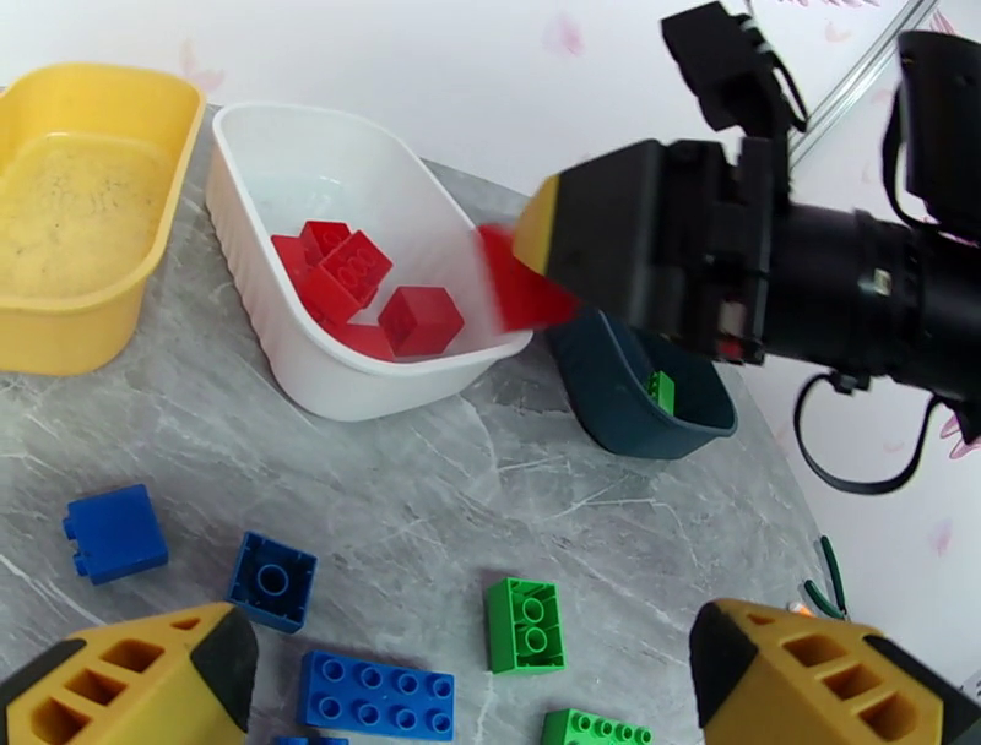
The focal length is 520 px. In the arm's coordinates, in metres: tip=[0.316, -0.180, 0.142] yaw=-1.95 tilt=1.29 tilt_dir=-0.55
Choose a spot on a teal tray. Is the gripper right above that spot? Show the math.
Teal tray: pixel (638, 417)
Going straight down, the gripper lands at: (318, 691)
Offset right in the picture ≈ 0.184 m
Offset up in the picture ≈ 0.197 m
Picture right, in the arm's axes = (cos(yaw), sin(yaw)) = (cos(-1.95), sin(-1.95)) = (-0.370, -0.929)
Picture up, in the arm's axes = (-sin(yaw), cos(yaw)) = (0.929, -0.370)
Move = offset right × picture right + offset up × picture up = 0.184 × (-0.370, -0.929) + 0.197 × (0.929, -0.370) = (0.115, -0.244) m
Target = tip + move = (0.316, -0.180) + (0.115, -0.244) = (0.431, -0.424) m
Distance to move = √(0.115² + (-0.244)²) = 0.270 m
Lined up (within 0.02 m)? 0.270 ≥ 0.02, so no
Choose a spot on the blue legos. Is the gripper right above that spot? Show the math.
Blue legos: pixel (113, 531)
Going straight down, the gripper lands at: (318, 691)
Offset right in the picture ≈ -0.094 m
Offset up in the picture ≈ 0.039 m
Picture right, in the arm's axes = (cos(yaw), sin(yaw)) = (cos(-1.95), sin(-1.95)) = (-0.370, -0.929)
Picture up, in the arm's axes = (-sin(yaw), cos(yaw)) = (0.929, -0.370)
Move = offset right × picture right + offset up × picture up = -0.094 × (-0.370, -0.929) + 0.039 × (0.929, -0.370) = (0.071, 0.073) m
Target = tip + move = (0.316, -0.180) + (0.071, 0.073) = (0.387, -0.107) m
Distance to move = √(0.071² + 0.073²) = 0.102 m
Lined up (within 0.02 m)? 0.102 ≥ 0.02, so no
